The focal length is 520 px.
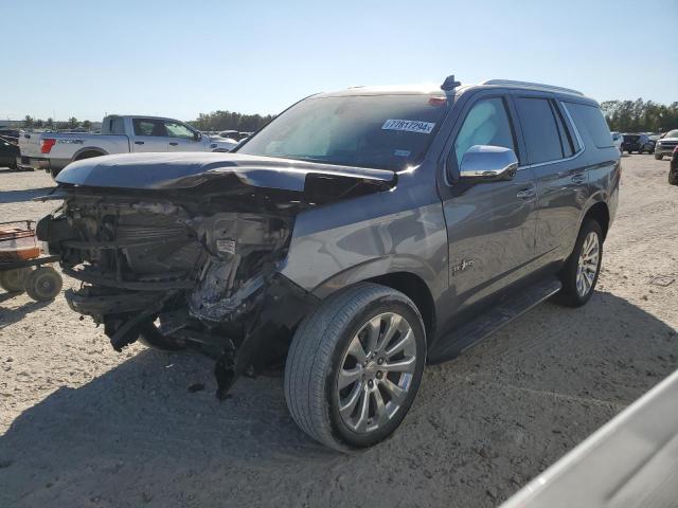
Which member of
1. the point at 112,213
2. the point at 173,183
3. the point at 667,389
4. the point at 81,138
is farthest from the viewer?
the point at 81,138

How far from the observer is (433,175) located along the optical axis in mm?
2900

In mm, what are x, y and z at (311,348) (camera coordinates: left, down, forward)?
(120, 423, 2324)

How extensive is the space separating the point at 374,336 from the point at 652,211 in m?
9.34

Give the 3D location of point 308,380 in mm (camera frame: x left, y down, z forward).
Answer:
(134, 563, 2316)

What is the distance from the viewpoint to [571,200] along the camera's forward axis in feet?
13.8

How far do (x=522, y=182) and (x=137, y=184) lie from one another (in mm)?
2462

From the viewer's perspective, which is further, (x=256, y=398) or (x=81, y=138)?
(x=81, y=138)

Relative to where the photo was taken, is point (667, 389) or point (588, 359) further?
point (588, 359)

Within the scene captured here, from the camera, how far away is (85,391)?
3238 millimetres

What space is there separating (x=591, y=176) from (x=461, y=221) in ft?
7.20

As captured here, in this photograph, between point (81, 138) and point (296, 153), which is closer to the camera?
point (296, 153)

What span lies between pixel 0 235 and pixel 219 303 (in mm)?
3336

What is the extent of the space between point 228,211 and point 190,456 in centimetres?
125

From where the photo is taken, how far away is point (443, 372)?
3.49m

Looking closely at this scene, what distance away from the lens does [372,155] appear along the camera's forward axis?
10.3 feet

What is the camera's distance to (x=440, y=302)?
9.71 ft

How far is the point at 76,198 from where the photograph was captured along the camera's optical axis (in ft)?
9.12

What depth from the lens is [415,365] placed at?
2.76 metres

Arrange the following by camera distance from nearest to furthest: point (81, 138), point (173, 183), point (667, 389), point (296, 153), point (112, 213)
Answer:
1. point (667, 389)
2. point (173, 183)
3. point (112, 213)
4. point (296, 153)
5. point (81, 138)

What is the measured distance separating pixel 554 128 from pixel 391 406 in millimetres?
2777

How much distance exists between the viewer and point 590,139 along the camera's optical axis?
186 inches

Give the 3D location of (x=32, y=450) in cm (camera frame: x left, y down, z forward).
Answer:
(156, 100, 266)
